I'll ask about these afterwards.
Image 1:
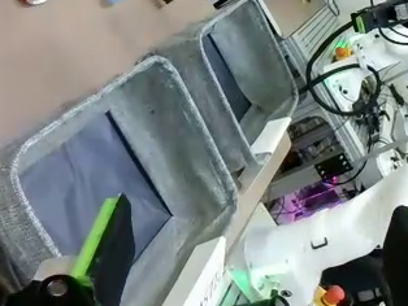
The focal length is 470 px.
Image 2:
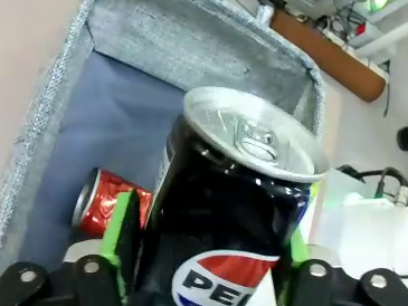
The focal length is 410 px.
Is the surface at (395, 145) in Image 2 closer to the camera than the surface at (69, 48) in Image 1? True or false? false
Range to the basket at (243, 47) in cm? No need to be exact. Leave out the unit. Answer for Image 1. 88
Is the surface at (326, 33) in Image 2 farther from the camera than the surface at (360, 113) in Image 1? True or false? false
